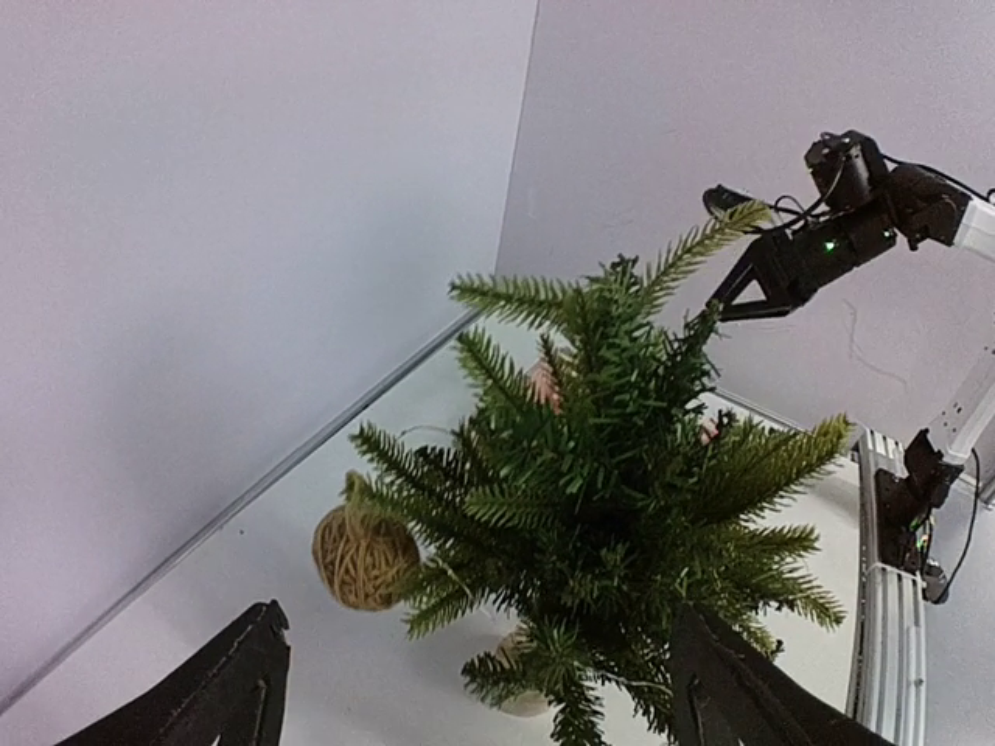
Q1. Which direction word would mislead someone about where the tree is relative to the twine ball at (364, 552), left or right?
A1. Left

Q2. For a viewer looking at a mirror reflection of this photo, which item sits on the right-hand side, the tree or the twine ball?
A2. The twine ball

